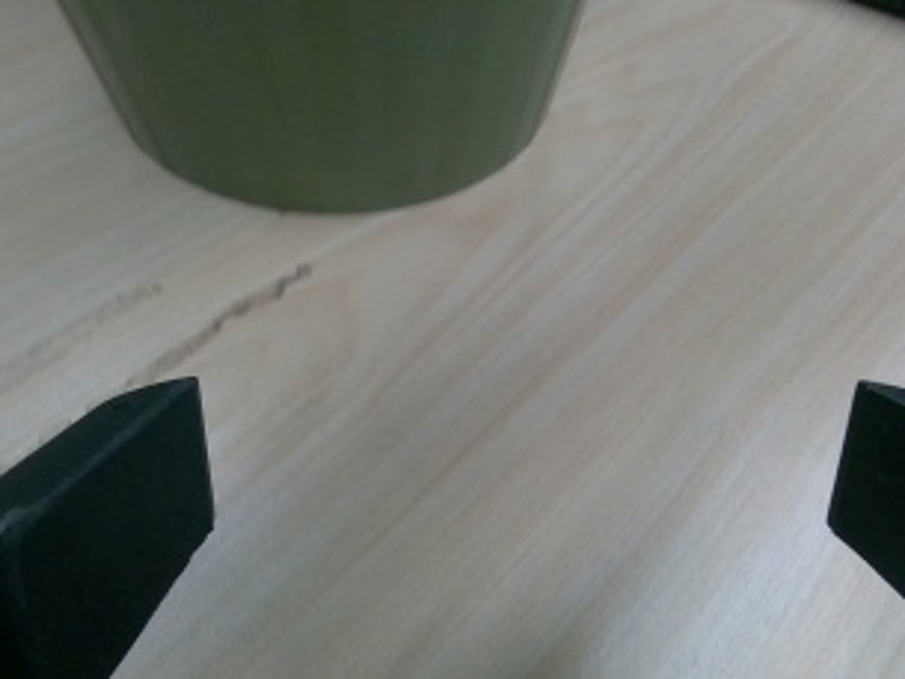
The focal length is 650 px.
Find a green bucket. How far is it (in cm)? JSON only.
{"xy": [316, 105], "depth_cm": 16.7}
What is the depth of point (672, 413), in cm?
17.8
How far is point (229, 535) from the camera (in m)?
0.149
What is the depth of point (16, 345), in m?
0.170
